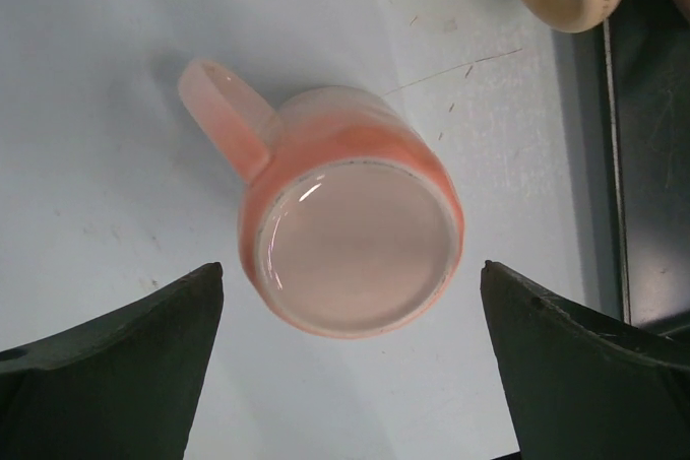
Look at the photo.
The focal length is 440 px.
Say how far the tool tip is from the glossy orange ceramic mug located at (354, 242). 1 cm
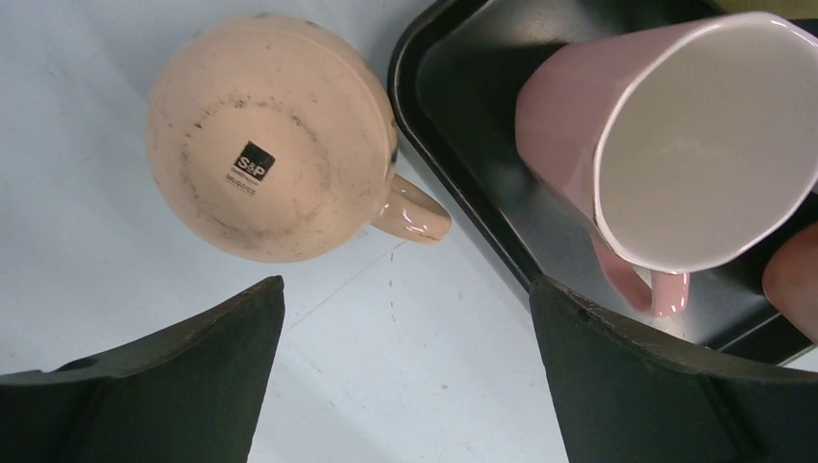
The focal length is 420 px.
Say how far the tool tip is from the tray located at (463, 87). 13 cm
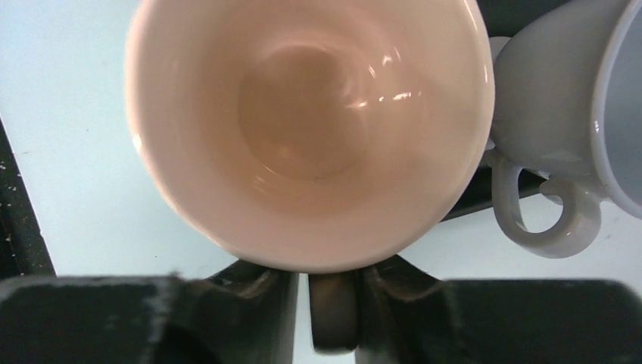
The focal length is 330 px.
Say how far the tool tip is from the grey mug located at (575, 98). 10 cm
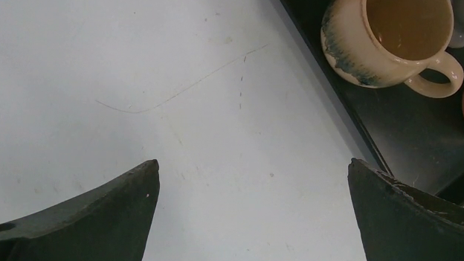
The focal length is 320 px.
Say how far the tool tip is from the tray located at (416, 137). 26 cm
